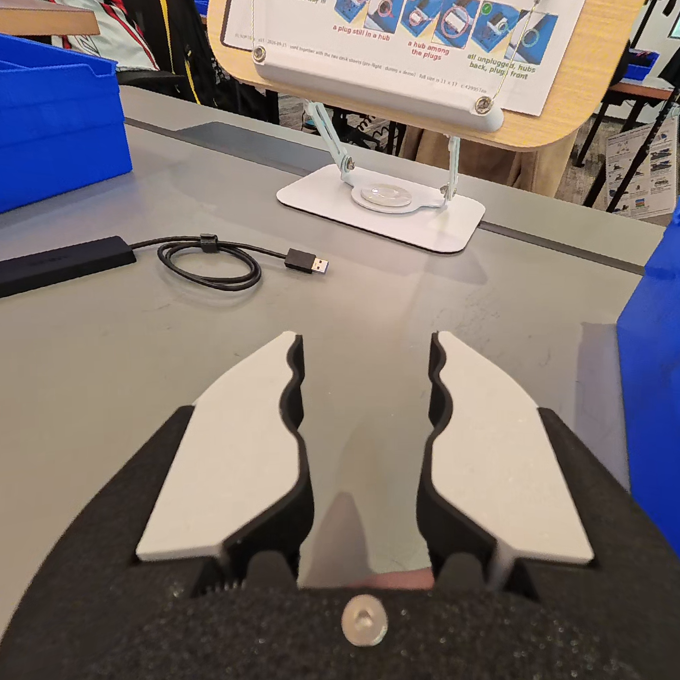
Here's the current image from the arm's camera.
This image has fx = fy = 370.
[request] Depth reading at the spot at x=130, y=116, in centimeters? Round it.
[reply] I'd say 64 cm.
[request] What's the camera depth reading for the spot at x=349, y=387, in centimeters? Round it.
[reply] That's 24 cm.
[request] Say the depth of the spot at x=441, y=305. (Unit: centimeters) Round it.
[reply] The spot at x=441, y=305 sits about 31 cm away.
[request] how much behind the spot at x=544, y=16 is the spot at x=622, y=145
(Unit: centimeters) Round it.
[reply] About 154 cm further away.
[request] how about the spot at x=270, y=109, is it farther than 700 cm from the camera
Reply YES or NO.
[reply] NO
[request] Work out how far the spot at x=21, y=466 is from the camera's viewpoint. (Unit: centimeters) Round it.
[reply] 19 cm or so.
